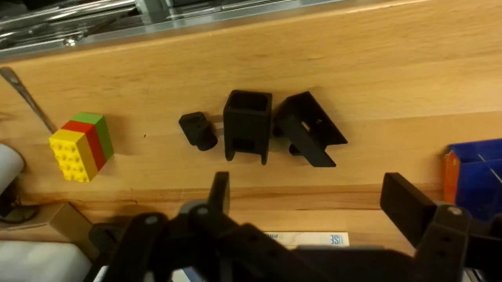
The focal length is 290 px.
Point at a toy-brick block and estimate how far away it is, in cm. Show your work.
Location: (70, 147)
Opposite edges: (63, 129), (83, 182)
Size in pixels = sqrt((83 - 63)^2 + (182 - 129)^2) = 57 px
Physical size ≈ 6.7 cm
Distance from the camera = focal length * physical size / size in pixels = 290 * 6.7 / 57 = 34.1 cm
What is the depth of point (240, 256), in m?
0.086
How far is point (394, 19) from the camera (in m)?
0.251
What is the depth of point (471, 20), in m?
0.243
